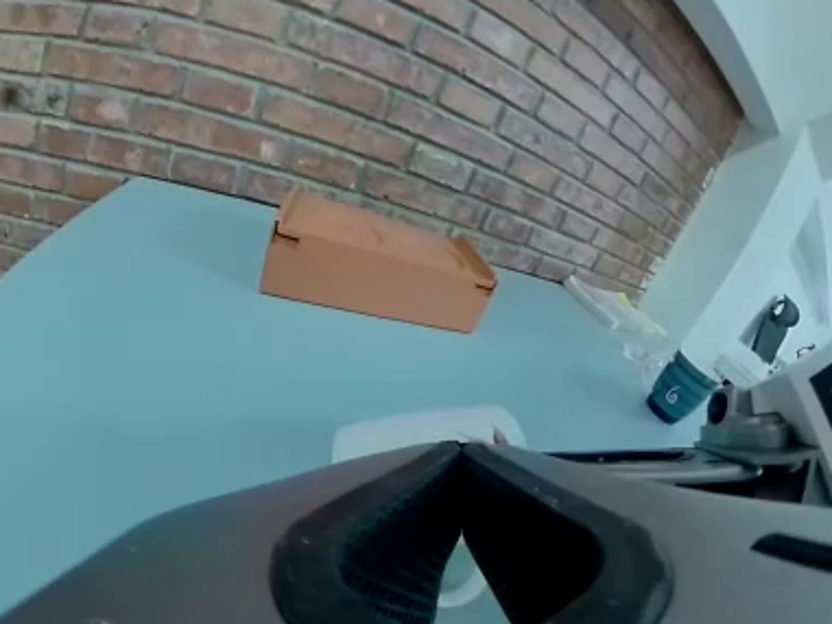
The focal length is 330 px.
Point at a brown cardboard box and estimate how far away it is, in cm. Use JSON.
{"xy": [376, 262], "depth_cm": 30.9}
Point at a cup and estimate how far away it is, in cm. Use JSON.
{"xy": [680, 389], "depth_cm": 37.3}
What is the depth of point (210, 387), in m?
0.188
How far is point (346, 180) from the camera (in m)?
0.491
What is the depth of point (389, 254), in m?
0.311
